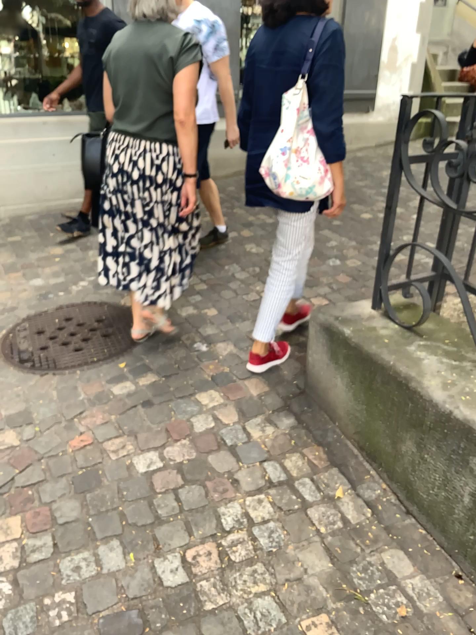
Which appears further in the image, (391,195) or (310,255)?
(310,255)

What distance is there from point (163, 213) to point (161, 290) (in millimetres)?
375

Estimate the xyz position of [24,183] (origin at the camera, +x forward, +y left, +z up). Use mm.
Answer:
(4398, 1748, 1046)

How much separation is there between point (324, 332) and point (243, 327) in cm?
74

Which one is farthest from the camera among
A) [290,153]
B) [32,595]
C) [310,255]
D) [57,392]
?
[310,255]

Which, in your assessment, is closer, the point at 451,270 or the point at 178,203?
the point at 451,270

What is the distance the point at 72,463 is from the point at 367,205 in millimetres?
3421

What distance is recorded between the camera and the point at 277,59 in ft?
6.22

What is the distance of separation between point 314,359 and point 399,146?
88cm

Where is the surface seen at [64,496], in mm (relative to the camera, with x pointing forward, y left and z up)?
(1794, 580, -623)

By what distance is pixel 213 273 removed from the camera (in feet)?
11.2

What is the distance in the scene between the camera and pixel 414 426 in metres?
1.69

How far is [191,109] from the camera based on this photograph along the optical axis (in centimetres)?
242

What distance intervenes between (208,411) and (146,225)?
0.85 meters

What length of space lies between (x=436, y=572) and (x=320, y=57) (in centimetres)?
170

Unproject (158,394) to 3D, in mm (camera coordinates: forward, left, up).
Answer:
(2283, 335, -358)

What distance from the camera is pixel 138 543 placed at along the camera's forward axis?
1645 mm

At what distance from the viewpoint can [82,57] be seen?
3.76 metres

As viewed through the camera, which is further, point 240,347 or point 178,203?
point 240,347

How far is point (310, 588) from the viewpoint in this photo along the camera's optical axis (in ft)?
5.06

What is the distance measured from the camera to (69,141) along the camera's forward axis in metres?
4.55

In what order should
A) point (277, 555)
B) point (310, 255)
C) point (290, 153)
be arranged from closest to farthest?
point (277, 555)
point (290, 153)
point (310, 255)

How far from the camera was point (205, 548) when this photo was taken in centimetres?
164
